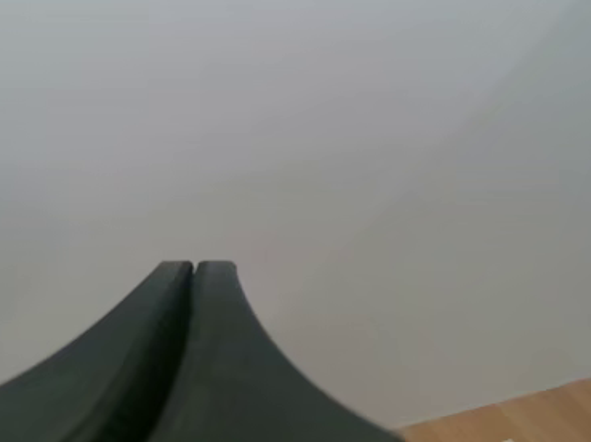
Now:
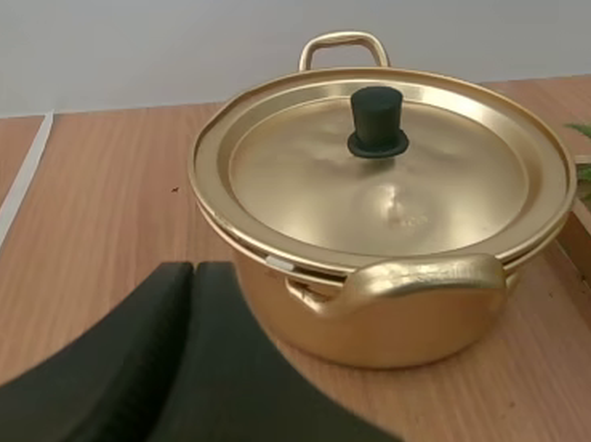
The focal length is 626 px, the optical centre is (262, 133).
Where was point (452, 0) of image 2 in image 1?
[354, 381]
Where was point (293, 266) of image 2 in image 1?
out of view
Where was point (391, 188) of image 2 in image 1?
out of view
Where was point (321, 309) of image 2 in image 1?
out of view
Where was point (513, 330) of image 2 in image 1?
out of view
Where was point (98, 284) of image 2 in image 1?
out of view
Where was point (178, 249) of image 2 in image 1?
out of view
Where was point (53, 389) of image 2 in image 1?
on the gripper
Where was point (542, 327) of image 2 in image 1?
out of view
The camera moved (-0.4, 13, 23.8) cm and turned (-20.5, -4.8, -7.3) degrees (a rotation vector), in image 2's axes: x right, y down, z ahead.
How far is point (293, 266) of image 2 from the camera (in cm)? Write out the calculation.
In image 1: out of view, so can't triangulate
Depth by eye: about 22.6 cm
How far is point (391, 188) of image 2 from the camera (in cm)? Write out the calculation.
In image 1: out of view, so can't triangulate
Depth by eye: about 25.9 cm
